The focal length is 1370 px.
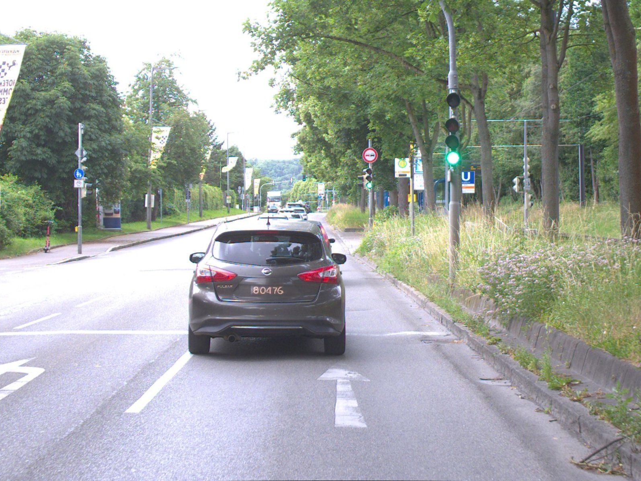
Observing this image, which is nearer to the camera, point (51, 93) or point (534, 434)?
point (534, 434)

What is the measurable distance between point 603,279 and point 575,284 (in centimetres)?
62

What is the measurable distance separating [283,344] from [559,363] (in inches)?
142

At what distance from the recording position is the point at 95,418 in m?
10.6

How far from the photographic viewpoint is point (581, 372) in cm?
1224

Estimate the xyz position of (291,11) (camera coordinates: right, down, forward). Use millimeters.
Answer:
(-730, -5741, 34576)

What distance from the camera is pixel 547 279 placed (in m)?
15.3

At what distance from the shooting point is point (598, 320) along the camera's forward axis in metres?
12.9

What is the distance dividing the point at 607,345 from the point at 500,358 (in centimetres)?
293

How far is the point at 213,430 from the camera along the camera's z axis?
10.2 m

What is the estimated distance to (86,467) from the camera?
8.47m

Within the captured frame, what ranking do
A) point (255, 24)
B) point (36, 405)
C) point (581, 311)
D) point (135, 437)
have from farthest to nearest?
point (255, 24) → point (581, 311) → point (36, 405) → point (135, 437)

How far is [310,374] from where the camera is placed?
13996 millimetres

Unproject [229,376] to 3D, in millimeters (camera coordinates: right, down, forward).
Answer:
(-906, 1349, 13672)

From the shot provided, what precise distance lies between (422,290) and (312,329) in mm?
12652

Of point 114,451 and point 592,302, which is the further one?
point 592,302

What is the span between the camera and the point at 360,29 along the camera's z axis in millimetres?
38839

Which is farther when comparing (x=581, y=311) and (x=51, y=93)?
(x=51, y=93)

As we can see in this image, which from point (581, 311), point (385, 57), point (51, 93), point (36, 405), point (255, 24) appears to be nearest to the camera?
point (36, 405)

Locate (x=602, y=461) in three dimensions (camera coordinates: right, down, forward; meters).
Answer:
(1.77, 1.38, 8.60)

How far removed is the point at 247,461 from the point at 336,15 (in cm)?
2650

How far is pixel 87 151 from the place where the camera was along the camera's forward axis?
64.2 meters

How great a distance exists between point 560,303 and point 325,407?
517 centimetres
